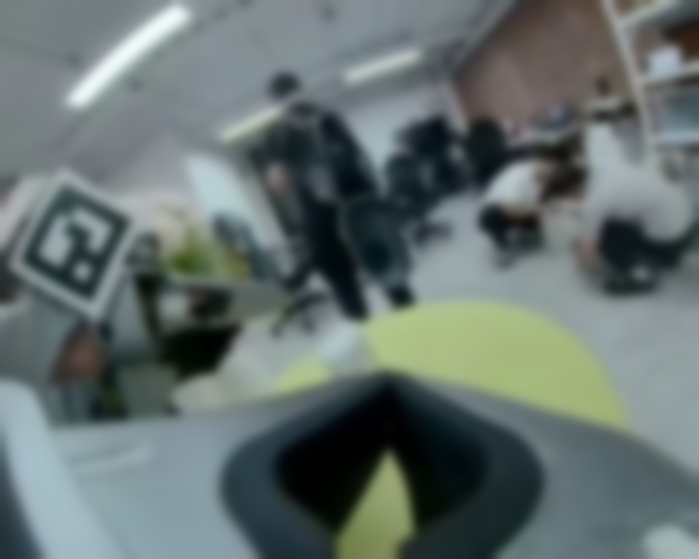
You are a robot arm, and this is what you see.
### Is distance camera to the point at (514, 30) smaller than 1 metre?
nope

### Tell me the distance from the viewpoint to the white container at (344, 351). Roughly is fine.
From the look of it, the white container at (344, 351) is 0.3 metres from the camera.

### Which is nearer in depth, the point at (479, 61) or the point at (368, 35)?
Between the point at (479, 61) and the point at (368, 35), the one more in the foreground is the point at (368, 35).

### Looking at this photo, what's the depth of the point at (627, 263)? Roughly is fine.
Along the camera's viewing axis, the point at (627, 263) is 0.9 metres out.

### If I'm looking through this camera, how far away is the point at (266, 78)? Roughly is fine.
From where the picture was taken, the point at (266, 78) is about 3.2 metres away.

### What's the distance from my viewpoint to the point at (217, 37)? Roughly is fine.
The depth at the point at (217, 37) is 1.9 metres.

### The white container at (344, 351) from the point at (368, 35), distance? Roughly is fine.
The white container at (344, 351) and the point at (368, 35) sit about 4.3 metres from each other.

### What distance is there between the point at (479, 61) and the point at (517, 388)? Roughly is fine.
In the real scene, the point at (479, 61) and the point at (517, 388) are separated by 5.3 metres, point to point.

